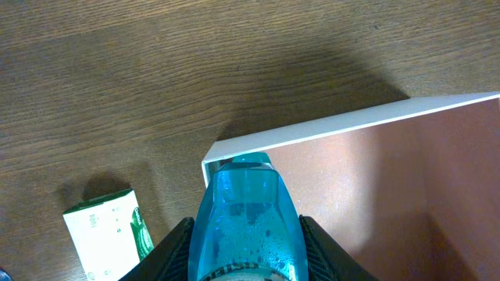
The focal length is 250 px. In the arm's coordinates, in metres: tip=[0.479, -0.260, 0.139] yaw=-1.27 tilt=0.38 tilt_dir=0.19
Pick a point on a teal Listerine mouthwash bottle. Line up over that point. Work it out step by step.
Teal Listerine mouthwash bottle: pixel (247, 247)
Where the gripper would land: (248, 230)
Gap right in the picture ≈ -0.001 m
Gap up in the picture ≈ 0.007 m (as if seen from straight overhead; perspective puts the point's pixel below the landing spot)
Picture right, in the arm's axes = (cos(yaw), sin(yaw)) = (cos(-1.27), sin(-1.27)) = (0.296, -0.955)
Picture up, in the arm's axes = (-sin(yaw), cos(yaw)) = (0.955, 0.296)
Move = gap right * picture right + gap up * picture up = -0.001 * (0.296, -0.955) + 0.007 * (0.955, 0.296) = (0.006, 0.003) m
Target = tip + move = (0.479, -0.260) + (0.006, 0.003) = (0.485, -0.257) m
Distance to move = sqrt(0.006^2 + 0.003^2) = 0.007 m
Already lined up (within 0.02 m)? 0.007 < 0.02, so yes
